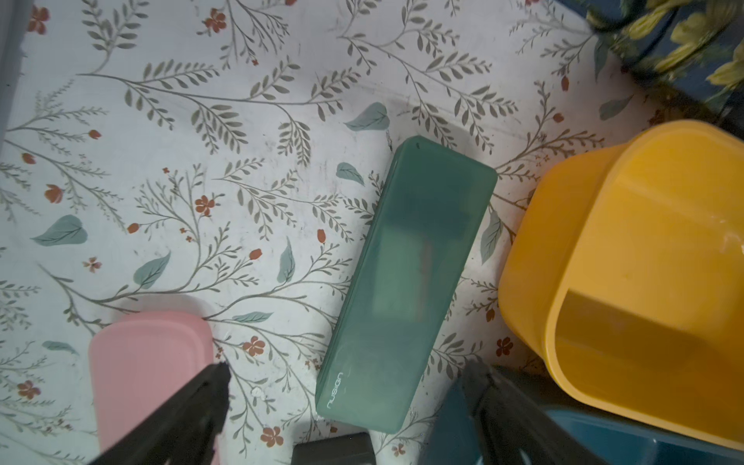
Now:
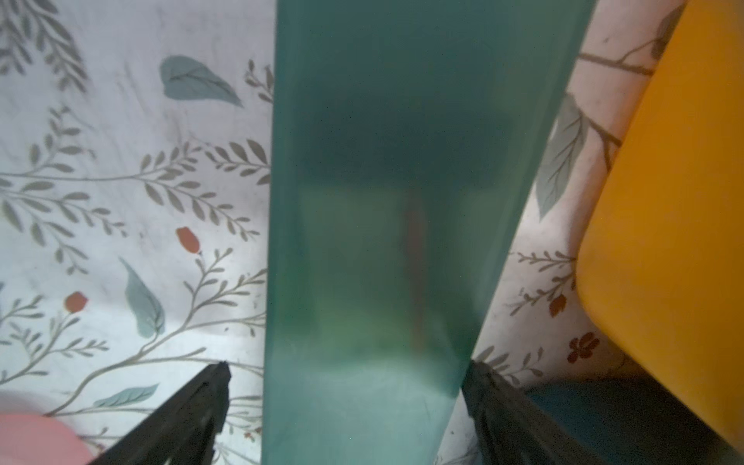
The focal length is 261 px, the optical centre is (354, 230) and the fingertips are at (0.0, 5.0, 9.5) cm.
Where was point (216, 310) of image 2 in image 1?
[320, 275]
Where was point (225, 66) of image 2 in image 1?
[362, 170]
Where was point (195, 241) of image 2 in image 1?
[324, 237]
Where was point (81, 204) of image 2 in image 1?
[282, 208]
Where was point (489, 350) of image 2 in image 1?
[453, 335]
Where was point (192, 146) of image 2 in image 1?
[338, 196]
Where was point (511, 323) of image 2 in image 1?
[466, 320]
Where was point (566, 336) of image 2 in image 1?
[495, 336]
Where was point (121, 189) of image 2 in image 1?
[302, 206]
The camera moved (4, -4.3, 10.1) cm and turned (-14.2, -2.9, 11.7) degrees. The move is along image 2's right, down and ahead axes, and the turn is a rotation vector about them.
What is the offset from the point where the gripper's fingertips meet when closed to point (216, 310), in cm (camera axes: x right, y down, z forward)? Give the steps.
In image 1: (320, 275)
Lens distortion: small
Without the rotation = (320, 275) rotated by (14.2, 2.9, -11.7) degrees = (337, 215)
Disparity in x = 337 − 216 = 121 px
Pixels from centre = 337 − 354 = -17 px
Depth = (focal length × move right − pixels from centre × move ahead) / disparity = (261 × 4 − (-17) × 10.1) / 121 = (1044 − (-171.7)) / 121 = 1215.7 / 121 = 10.0 cm
Right of the camera ≈ -5.3 cm
Down from the camera ≈ 2.9 cm
From the fingertips = (right, down, depth) − fingertips = (-5.3, 2.9, 10.0) − (0.0, 5.0, 9.5) = (-5.3, -2.1, 0.5) cm
Would closing now pinch that exact spot? no
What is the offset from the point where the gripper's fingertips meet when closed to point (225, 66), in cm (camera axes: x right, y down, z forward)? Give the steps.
In image 1: (362, 170)
Lens distortion: small
Without the rotation = (362, 170) rotated by (14.2, 2.9, -11.7) degrees = (356, 95)
Disparity in x = 356 − 225 = 131 px
Pixels from centre = 356 − 354 = 2 px
Depth = (focal length × move right − pixels from centre × move ahead) / disparity = (261 × 4 − 2 × 10.1) / 131 = (1044 − 20.2) / 131 = 1023.8 / 131 = 7.8 cm
Right of the camera ≈ -3.8 cm
Down from the camera ≈ -4.6 cm
From the fingertips = (right, down, depth) − fingertips = (-3.8, -4.6, 7.8) − (0.0, 5.0, 9.5) = (-3.8, -9.6, -1.7) cm
Would closing now pinch that exact spot? no
